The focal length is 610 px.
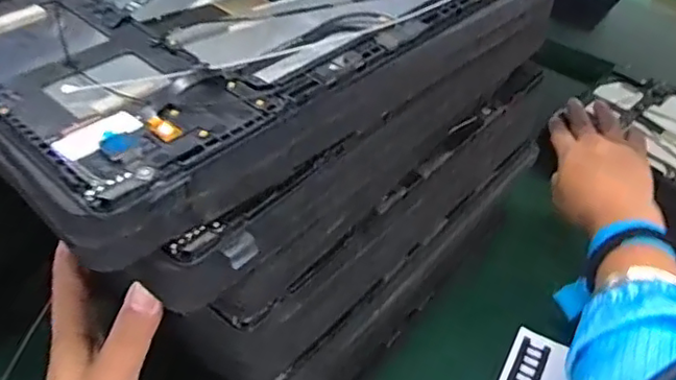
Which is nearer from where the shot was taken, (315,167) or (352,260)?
(315,167)

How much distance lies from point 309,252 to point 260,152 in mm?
65

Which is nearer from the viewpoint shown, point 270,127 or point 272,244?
point 270,127

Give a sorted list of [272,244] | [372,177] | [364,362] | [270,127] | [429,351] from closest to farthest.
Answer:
1. [270,127]
2. [272,244]
3. [372,177]
4. [364,362]
5. [429,351]

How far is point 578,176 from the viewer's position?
412mm

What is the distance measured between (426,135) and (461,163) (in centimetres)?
4.9

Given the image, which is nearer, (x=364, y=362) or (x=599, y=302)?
(x=599, y=302)

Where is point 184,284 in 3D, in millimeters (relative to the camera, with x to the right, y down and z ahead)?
(-48, 30, 209)

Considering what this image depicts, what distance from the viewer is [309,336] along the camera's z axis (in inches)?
11.57

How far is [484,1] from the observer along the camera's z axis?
0.26m

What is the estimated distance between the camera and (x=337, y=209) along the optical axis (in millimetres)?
260

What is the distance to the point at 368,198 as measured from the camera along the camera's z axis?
0.28 meters

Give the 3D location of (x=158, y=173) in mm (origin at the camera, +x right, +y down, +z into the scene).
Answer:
(-50, -5, 185)

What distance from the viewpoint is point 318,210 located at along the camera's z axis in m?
0.24

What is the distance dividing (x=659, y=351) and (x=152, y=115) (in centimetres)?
25.0

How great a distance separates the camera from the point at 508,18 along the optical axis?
10.89 inches

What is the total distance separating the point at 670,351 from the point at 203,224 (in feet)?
0.75

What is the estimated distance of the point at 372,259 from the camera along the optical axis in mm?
307

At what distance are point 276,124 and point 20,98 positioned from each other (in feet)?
0.26

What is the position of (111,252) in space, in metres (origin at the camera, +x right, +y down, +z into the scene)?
(-0.064, 0.017, 0.190)

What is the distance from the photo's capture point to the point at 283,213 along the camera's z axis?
0.23 m

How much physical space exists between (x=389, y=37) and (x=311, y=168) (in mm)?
59

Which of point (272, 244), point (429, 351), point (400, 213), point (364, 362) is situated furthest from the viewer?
point (429, 351)
